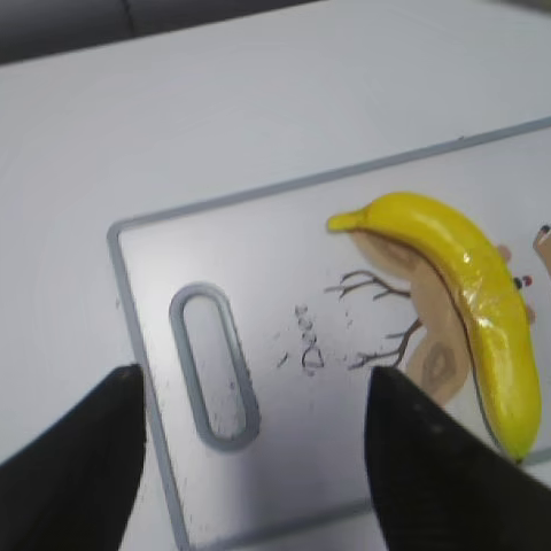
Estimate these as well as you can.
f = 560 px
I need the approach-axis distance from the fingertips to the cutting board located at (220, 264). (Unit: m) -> 0.254 metres.
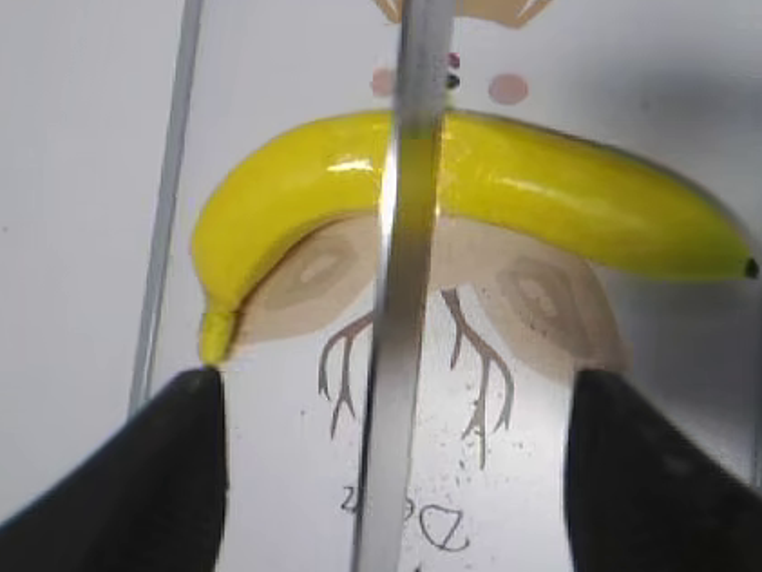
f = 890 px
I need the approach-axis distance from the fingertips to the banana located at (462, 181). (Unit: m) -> 0.156 metres.
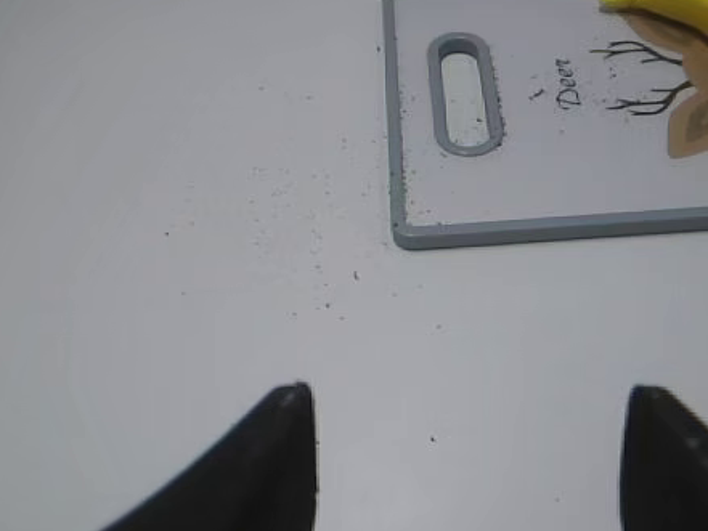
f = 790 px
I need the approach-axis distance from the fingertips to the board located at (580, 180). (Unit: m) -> 0.326 metres.
